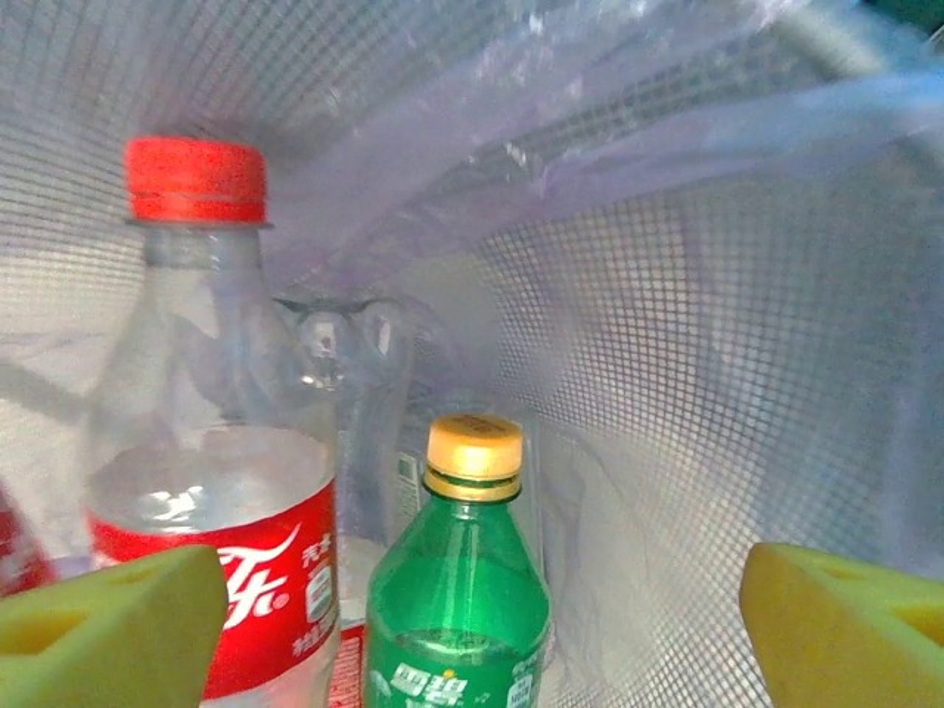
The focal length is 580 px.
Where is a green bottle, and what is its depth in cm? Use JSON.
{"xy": [456, 612], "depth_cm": 16.6}
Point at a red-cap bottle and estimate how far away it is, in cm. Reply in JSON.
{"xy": [207, 487], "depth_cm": 12.9}
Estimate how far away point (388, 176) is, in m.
0.150
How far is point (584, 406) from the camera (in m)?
0.200
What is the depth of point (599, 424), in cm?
19.7
